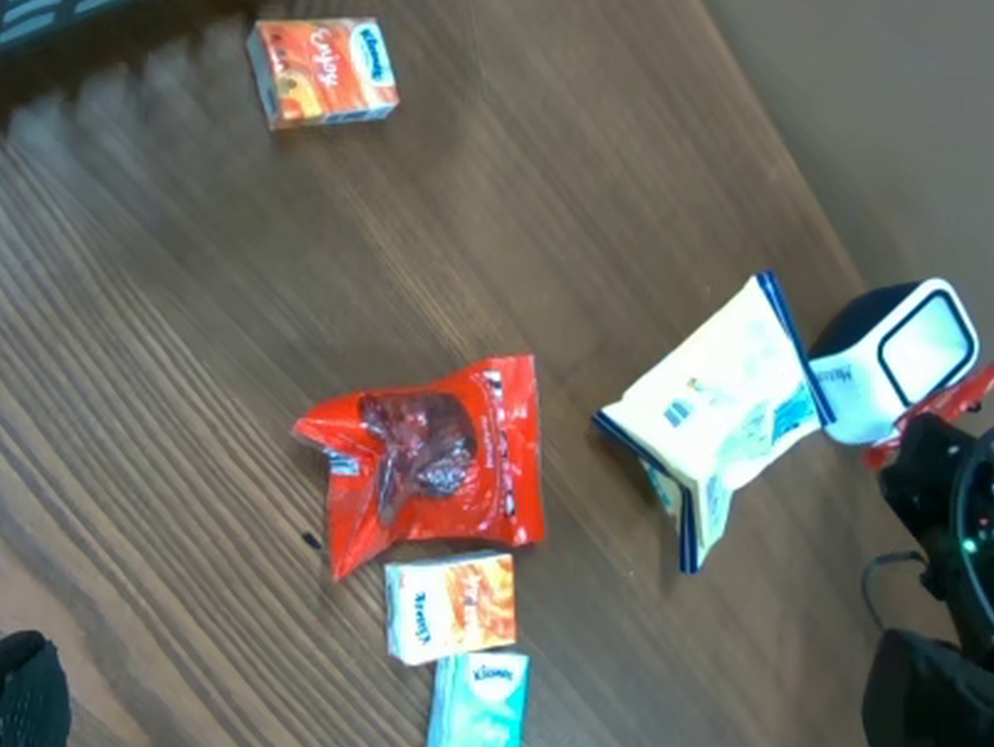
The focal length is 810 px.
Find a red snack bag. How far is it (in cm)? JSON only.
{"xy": [433, 446], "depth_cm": 42.6}
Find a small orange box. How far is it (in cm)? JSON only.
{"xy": [320, 58], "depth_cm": 43.6}
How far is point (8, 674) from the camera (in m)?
0.085
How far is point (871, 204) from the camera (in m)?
0.687
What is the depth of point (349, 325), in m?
0.459
